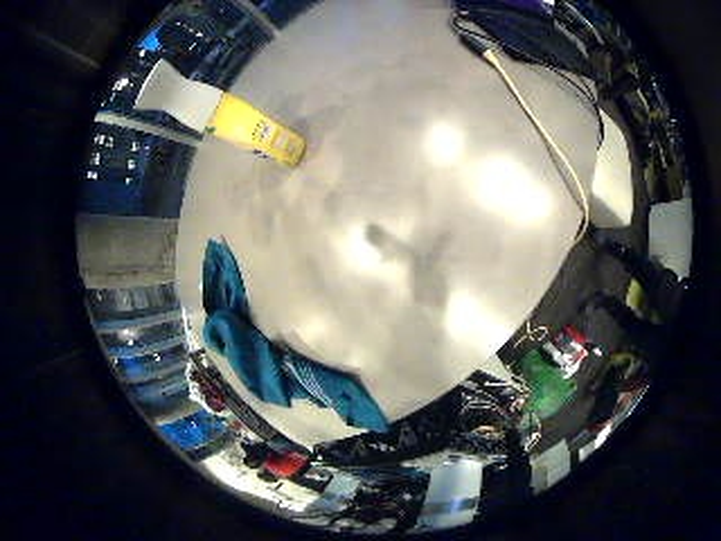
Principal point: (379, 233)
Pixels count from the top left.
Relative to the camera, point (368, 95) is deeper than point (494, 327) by 0.051m.
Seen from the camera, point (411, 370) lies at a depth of 0.189m.
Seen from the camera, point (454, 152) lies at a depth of 0.189m.
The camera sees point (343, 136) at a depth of 0.224m.
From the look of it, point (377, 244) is 0.205m from the camera.
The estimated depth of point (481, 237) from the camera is 0.179m.
